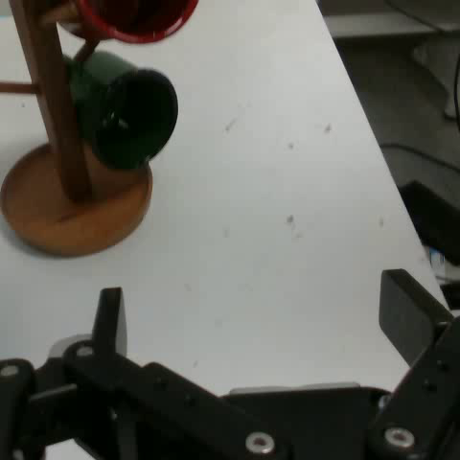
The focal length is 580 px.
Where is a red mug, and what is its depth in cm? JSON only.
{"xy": [130, 21], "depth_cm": 43.6}
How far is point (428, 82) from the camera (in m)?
1.487
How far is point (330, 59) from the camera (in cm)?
68.5
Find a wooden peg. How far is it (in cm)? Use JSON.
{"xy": [56, 14], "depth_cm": 39.1}
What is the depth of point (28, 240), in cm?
51.9
